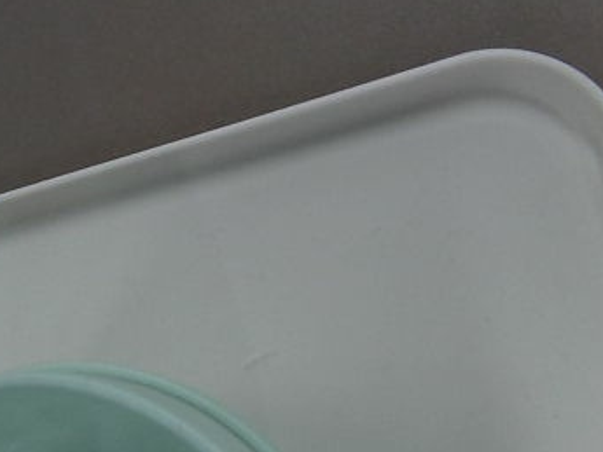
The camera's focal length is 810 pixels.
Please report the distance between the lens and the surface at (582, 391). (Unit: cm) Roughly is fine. 22 centimeters
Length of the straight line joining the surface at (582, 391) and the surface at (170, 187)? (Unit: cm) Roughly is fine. 13 centimeters
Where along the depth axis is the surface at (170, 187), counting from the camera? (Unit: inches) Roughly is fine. 10 inches
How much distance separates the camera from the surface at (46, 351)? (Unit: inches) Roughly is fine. 10 inches
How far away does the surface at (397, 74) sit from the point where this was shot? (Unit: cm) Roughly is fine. 23 centimeters
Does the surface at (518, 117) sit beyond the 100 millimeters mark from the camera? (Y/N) Y
